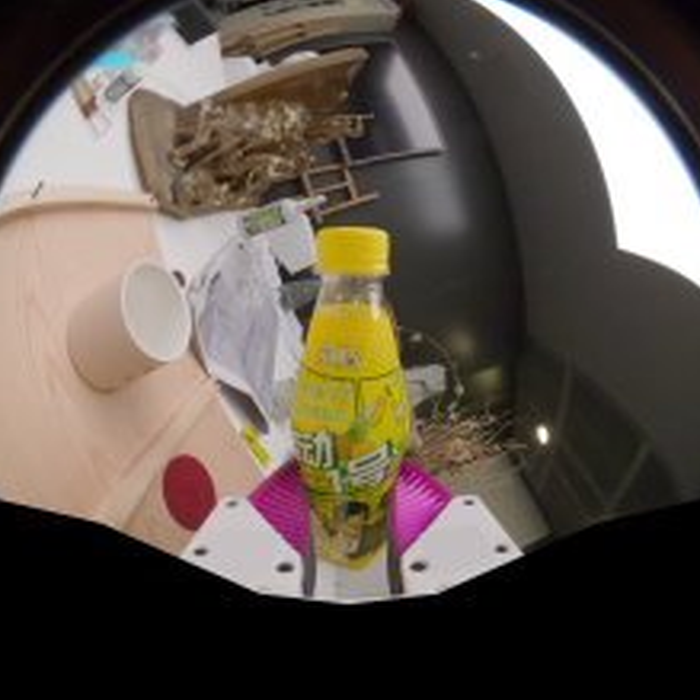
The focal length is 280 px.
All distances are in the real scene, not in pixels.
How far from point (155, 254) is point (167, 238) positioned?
0.06 metres

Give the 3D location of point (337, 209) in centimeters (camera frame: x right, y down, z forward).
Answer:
(-10.6, -117.1, 212.3)

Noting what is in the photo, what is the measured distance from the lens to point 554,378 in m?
2.38

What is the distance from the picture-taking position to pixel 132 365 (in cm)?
15.6

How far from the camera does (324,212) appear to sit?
6.963 ft

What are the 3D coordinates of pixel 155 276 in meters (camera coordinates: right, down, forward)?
(-0.164, -0.062, 0.187)

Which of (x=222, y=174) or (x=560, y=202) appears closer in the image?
(x=222, y=174)

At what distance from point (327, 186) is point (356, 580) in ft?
9.05

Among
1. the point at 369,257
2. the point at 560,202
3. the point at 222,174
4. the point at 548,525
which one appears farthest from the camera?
the point at 548,525

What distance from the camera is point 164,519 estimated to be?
18.9cm

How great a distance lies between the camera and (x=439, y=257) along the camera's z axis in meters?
2.40

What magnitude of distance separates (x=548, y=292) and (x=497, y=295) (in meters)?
0.58

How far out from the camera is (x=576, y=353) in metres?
1.91

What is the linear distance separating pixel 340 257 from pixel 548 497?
432.9 cm

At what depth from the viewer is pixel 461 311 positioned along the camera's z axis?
2.63 meters

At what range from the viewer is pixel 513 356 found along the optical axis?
9.487 ft

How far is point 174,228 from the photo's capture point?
34.3 centimetres

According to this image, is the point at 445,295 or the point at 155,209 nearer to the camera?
the point at 155,209

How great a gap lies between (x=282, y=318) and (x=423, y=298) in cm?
196.9

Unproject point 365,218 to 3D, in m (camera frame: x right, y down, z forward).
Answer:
(0.138, -1.129, 2.225)

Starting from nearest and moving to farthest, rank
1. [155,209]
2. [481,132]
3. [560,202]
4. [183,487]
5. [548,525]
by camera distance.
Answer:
[183,487], [155,209], [560,202], [481,132], [548,525]

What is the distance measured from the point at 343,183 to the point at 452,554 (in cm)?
245.9
